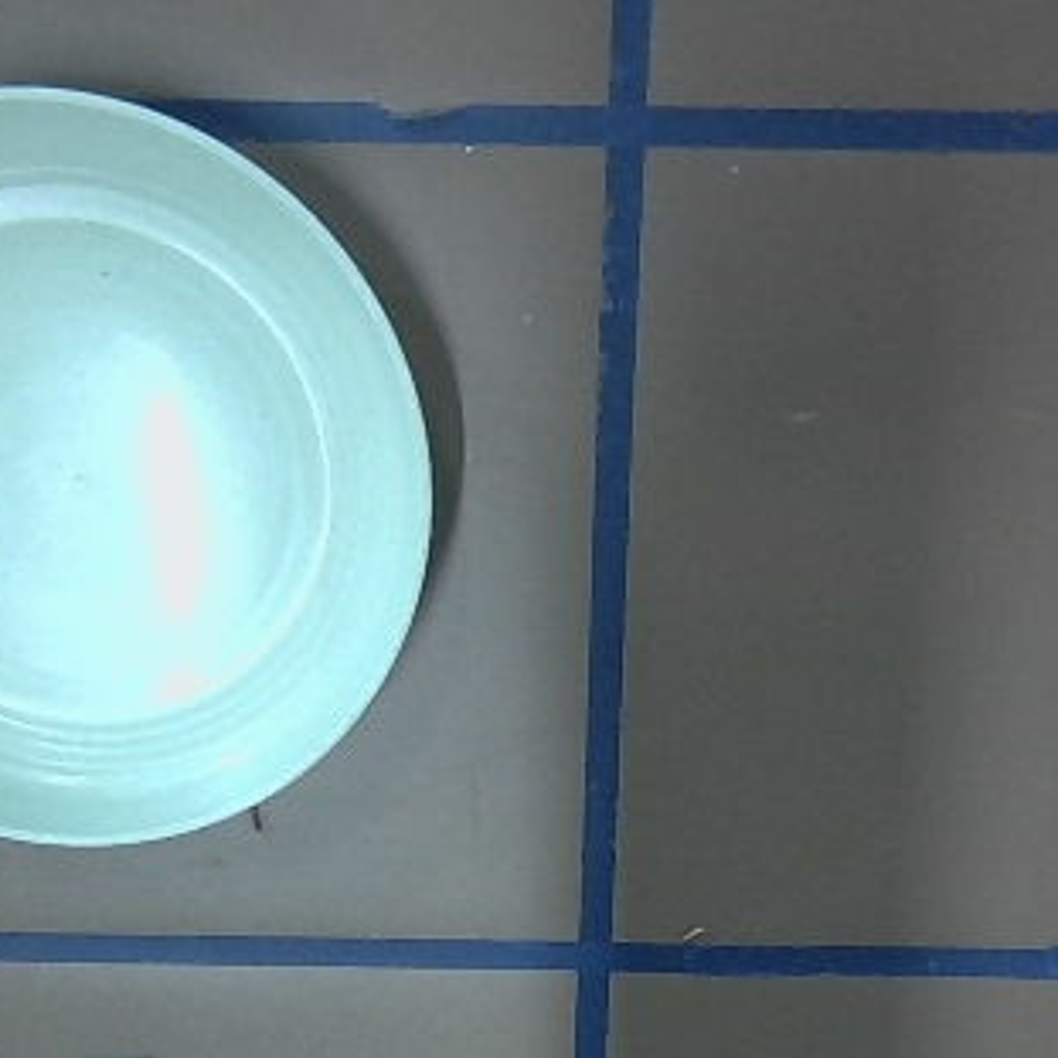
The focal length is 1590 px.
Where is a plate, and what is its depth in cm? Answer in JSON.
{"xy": [52, 426], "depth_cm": 42.5}
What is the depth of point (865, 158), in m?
0.41
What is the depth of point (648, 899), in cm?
47.3
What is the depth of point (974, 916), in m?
0.47
